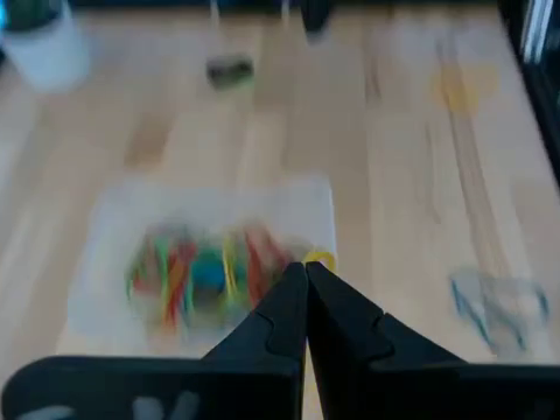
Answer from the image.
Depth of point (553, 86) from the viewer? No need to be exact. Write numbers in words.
Eighteen inches.
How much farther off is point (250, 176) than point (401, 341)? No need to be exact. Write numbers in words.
Fourteen inches.
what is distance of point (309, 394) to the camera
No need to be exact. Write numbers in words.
Twelve inches.
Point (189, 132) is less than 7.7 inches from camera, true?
No.
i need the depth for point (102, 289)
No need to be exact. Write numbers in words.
Fourteen inches.
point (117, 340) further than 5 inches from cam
Yes.
